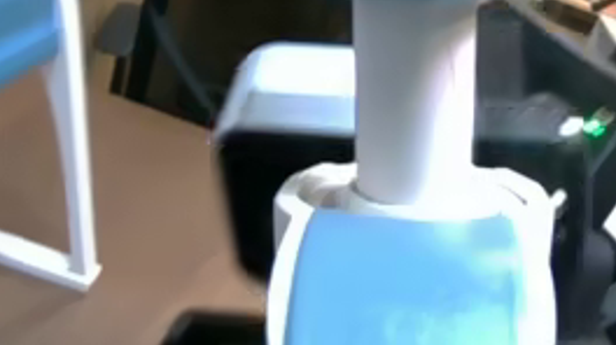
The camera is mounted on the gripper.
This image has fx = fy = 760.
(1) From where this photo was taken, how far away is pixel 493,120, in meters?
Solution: Around 0.134 m.
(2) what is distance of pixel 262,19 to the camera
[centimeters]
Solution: Close to 125.3 cm.
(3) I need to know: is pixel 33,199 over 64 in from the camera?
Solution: No
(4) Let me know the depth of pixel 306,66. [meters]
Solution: Roughly 0.131 m.
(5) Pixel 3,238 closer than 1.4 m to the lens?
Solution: Yes
